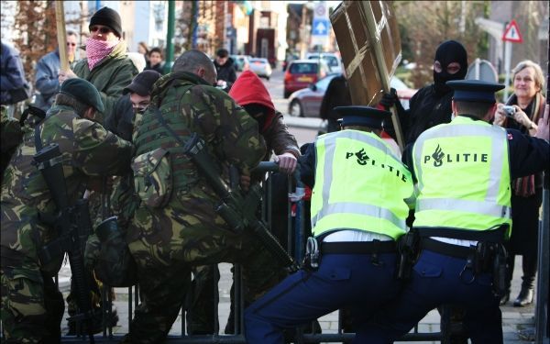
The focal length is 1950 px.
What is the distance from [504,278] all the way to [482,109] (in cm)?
99

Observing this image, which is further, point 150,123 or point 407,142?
point 407,142

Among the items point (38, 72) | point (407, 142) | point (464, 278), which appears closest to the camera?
point (464, 278)

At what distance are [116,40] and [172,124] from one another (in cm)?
399

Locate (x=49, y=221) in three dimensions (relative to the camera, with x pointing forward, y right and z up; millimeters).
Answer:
(10892, -1261, -276)

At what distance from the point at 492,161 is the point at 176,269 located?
2.08 m

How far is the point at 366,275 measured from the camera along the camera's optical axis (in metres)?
9.46

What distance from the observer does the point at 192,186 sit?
34.7ft

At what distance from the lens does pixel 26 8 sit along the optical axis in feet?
107

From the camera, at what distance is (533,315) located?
15.4m

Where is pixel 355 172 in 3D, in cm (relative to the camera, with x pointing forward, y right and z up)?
(973, 40, 0)

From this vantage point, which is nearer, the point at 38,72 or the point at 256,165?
the point at 256,165

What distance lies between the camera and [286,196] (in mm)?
12194

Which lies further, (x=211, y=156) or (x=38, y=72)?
(x=38, y=72)

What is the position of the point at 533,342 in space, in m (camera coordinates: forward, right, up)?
(13.76, 1.82, -1.20)

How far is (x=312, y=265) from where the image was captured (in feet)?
31.7

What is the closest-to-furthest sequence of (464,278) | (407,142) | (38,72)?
(464,278), (407,142), (38,72)

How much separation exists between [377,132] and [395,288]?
0.94m

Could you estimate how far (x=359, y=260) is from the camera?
31.1ft

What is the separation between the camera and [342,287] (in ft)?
31.0

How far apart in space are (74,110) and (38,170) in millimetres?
511

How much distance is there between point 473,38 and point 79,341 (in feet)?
197

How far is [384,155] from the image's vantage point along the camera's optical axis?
9.94 meters
